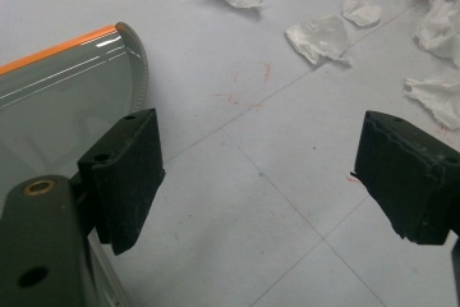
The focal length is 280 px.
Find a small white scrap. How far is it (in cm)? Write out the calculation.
Location: (317, 36)
Endpoints: (289, 41), (348, 39)
Size in pixels = sqrt((348 - 289)^2 + (41 - 39)^2) = 59 px
Real size: about 4.6 cm
Distance = focal length * real size / size in pixels = 280 * 4.6 / 59 = 21.8 cm
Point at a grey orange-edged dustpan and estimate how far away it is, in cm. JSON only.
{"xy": [51, 99], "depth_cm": 19.5}
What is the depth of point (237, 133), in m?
0.18
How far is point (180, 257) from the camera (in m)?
0.14
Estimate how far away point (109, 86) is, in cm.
20.2
